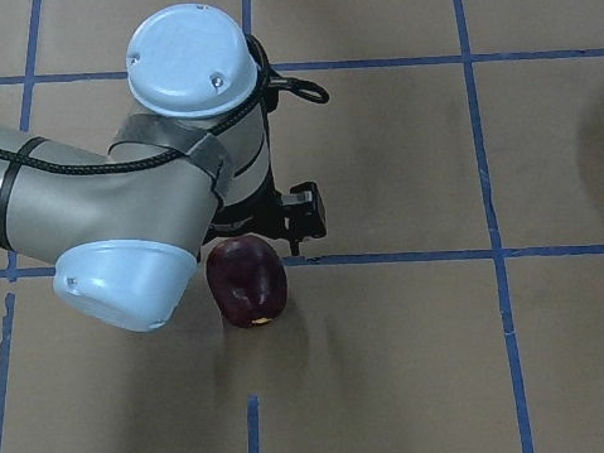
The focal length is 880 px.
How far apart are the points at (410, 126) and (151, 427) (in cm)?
41.8
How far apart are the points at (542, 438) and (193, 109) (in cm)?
47.9
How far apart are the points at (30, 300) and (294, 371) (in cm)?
27.1
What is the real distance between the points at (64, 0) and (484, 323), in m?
0.607
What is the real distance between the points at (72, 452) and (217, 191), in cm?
36.8
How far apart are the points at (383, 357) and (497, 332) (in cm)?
11.2
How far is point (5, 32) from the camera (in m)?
1.024
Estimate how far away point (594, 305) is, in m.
0.845
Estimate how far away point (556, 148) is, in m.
0.918
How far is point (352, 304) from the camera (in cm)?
86.3
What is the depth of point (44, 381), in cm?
84.3
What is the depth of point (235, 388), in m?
0.832
